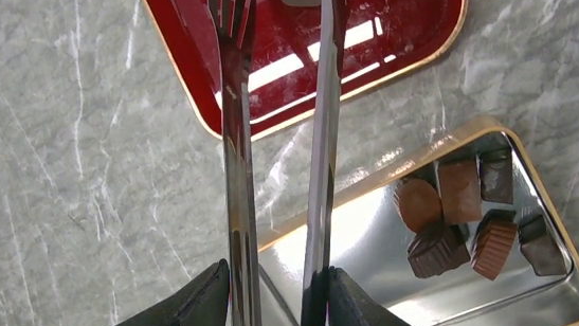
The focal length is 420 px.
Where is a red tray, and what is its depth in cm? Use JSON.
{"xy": [408, 11], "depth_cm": 22.6}
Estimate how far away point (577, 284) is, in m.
0.230
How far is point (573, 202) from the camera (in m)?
0.238
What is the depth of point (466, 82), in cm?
23.2
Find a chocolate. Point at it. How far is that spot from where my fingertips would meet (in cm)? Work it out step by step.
Where the fingertips would meet: pixel (278, 274), depth ~ 14.9 cm
Chocolate: pixel (459, 184), depth ~ 23.4 cm
Forward = object depth - fingertip depth = 23.4 - 14.9 = 8.5 cm
Right of the fingertips ~ 9.9 cm
Down from the fingertips ~ -4.0 cm
Straight-line distance = sqrt(forward**2 + right**2 + down**2) = sqrt(8.5**2 + 9.9**2 + (-4.0)**2) = 13.6 cm
